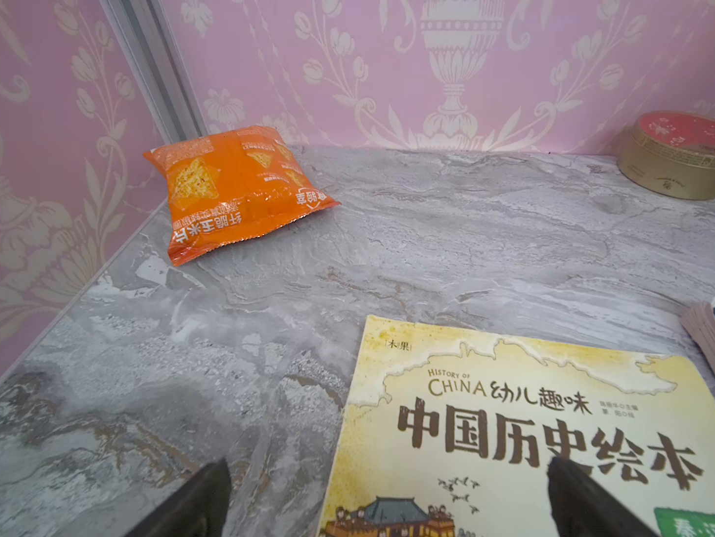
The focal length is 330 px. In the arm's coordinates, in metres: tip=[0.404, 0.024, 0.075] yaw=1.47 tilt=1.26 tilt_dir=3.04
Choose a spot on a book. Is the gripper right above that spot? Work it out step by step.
Book: at (466, 407)
Going straight down, the gripper lands at: (386, 529)
Error right in the picture ≈ 0.042 m
Error up in the picture ≈ 0.050 m
Picture right, in the arm's axes = (cos(yaw), sin(yaw)) = (cos(1.47), sin(1.47)) = (0.101, 0.995)
Picture up, in the arm's axes = (-sin(yaw), cos(yaw)) = (-0.995, 0.101)
Move = error right × picture right + error up × picture up = 0.042 × (0.101, 0.995) + 0.050 × (-0.995, 0.101) = (-0.046, 0.047) m
New position = tip + move = (0.404, 0.024) + (-0.046, 0.047) = (0.358, 0.071) m
Length of the move = √((-0.046)² + 0.047²) = 0.066 m
Lined up (within 0.02 m)? 0.066 ≥ 0.02, so no
